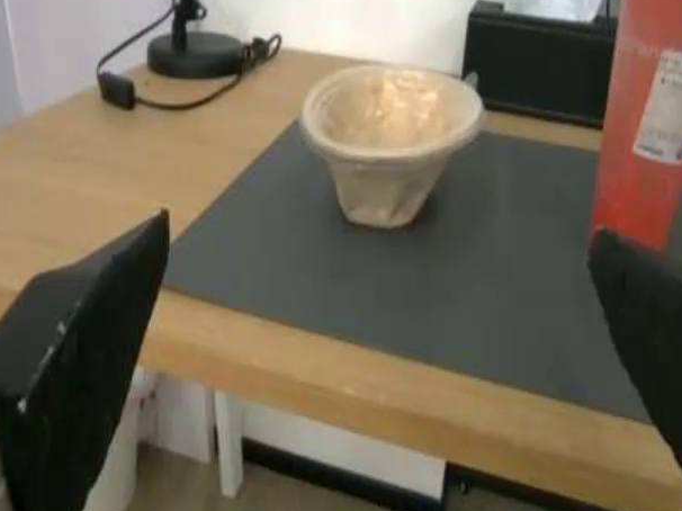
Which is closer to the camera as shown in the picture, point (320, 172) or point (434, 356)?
point (434, 356)

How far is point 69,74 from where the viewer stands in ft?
3.50

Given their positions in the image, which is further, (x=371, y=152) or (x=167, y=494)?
(x=167, y=494)

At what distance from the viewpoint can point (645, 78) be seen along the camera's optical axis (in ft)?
1.26

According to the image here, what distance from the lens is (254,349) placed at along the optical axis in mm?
338

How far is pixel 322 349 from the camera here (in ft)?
1.12

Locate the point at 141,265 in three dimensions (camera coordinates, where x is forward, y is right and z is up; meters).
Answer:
(0.115, -0.042, -0.001)

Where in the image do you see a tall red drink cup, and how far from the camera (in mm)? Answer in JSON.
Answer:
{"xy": [675, 81], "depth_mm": 375}

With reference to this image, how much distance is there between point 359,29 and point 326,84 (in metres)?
0.45

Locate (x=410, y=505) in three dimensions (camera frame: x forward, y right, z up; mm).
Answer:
(1285, 161, -438)

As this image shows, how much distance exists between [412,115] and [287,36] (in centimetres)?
48.3

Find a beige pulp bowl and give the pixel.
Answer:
[392, 135]

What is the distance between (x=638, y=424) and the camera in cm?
30.0

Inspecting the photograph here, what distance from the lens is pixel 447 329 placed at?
35.9 cm

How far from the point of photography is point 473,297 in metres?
0.39

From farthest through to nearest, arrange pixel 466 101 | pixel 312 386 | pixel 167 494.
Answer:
pixel 167 494 → pixel 466 101 → pixel 312 386

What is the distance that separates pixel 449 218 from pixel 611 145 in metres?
0.13

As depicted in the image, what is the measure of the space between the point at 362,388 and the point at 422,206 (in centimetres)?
20.7

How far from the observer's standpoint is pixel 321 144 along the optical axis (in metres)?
0.40
